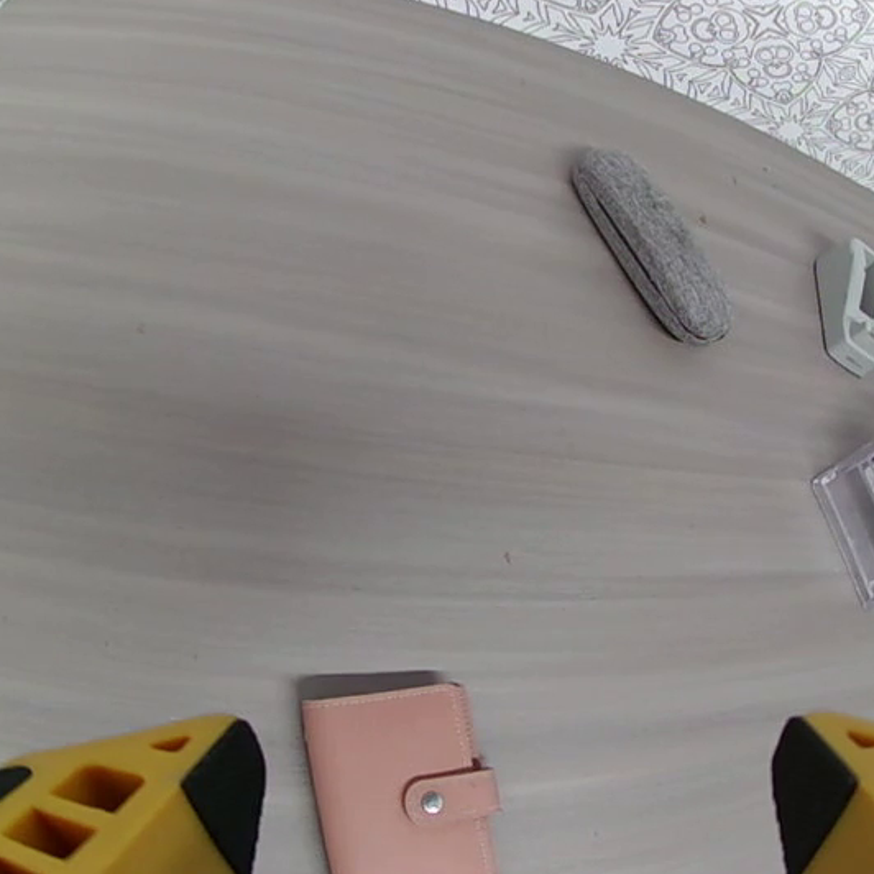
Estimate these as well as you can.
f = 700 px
> The pink wallet sits on which side of the fingers, left or right?
left
> Forward distance along the gripper's pointing direction, fingertips to the pink wallet?
10.3 cm
> Do the fingers need to come up or go down in the wrist cam's view to aim at the pink wallet?
down
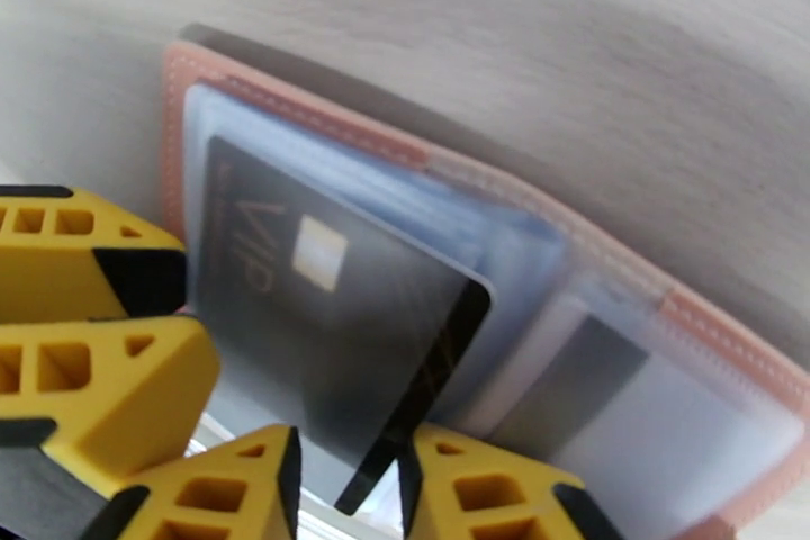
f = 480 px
> The pink card holder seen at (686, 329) sits on which side of the fingers, left or right?
right
> Do the fingers need to come up or go down in the wrist cam's view to aim at the pink card holder?
up
